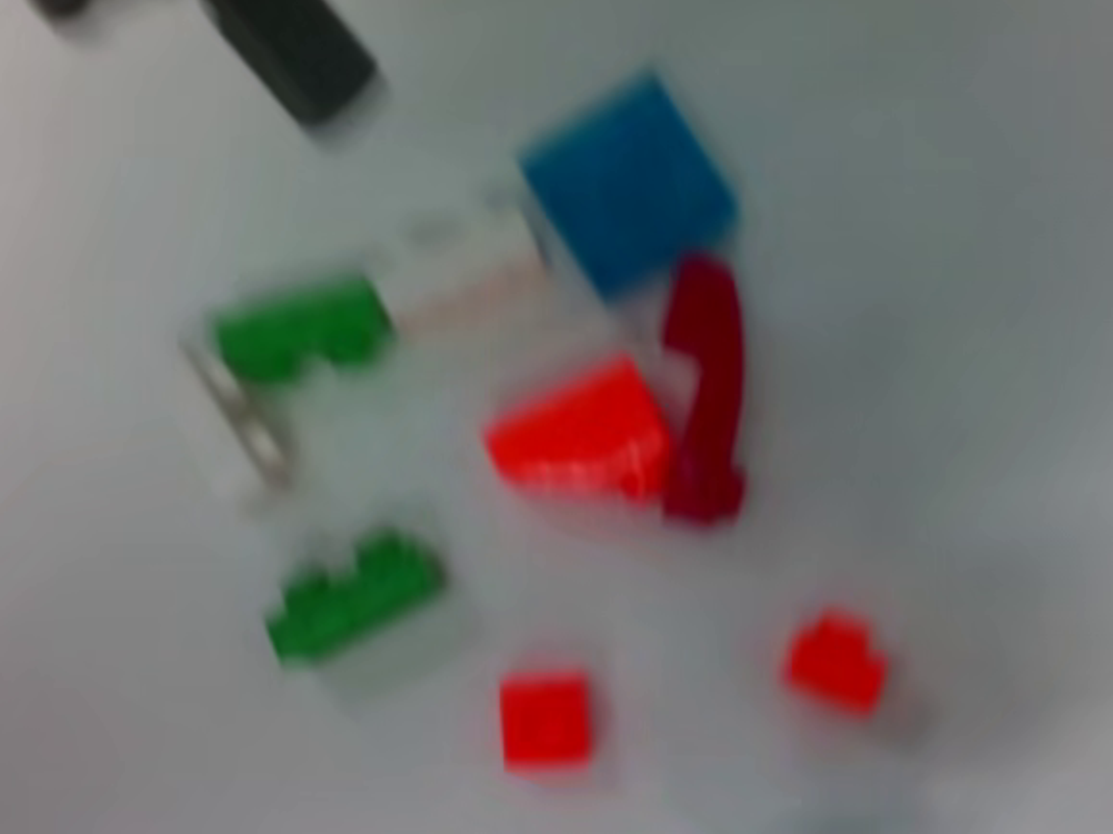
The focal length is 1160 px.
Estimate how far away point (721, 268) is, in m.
0.22
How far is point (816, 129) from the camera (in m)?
0.23
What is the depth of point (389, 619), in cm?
22.3
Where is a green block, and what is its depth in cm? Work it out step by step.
Location: (339, 323)
Edges: (221, 357), (385, 313)
Span in pixels = sqrt((385 - 221)^2 + (357 - 313)^2) = 170 px
Real span: about 3.2 cm
Distance from the camera = focal length * real span / span in pixels = 1160 * 3.2 / 170 = 21.8 cm
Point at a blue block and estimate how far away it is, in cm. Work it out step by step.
Location: (625, 181)
Edges: (583, 116), (676, 260)
Span in pixels = sqrt((676 - 583)^2 + (260 - 116)^2) = 171 px
Real span: about 3.4 cm
Distance from the camera = focal length * real span / span in pixels = 1160 * 3.4 / 171 = 23.1 cm
